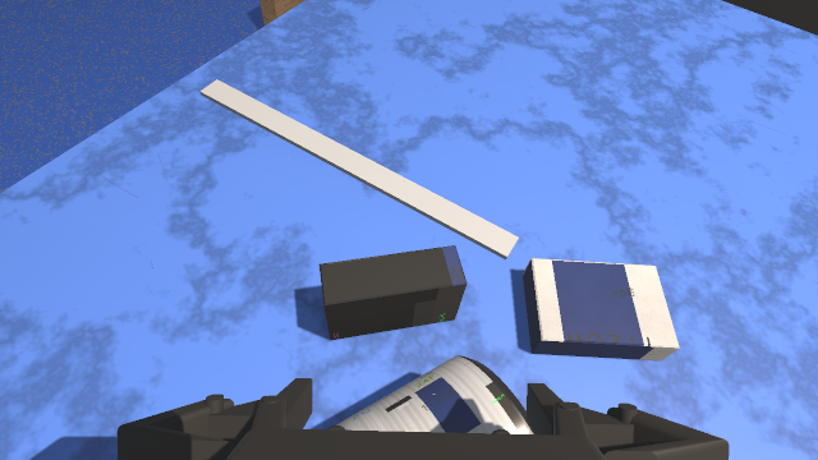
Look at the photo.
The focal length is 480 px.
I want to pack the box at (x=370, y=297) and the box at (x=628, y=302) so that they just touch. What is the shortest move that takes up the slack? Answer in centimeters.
4 cm.
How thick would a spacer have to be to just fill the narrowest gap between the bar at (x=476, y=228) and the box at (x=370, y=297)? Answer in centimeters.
4 cm.
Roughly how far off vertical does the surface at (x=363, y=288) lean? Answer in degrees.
90 degrees.
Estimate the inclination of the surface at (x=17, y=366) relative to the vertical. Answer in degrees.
90 degrees.
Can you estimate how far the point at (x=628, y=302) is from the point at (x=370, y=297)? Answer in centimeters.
15 cm.
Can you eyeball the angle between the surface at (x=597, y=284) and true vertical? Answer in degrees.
90 degrees.
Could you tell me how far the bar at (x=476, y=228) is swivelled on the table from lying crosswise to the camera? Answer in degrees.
32 degrees.
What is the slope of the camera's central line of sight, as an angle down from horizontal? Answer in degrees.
55 degrees.
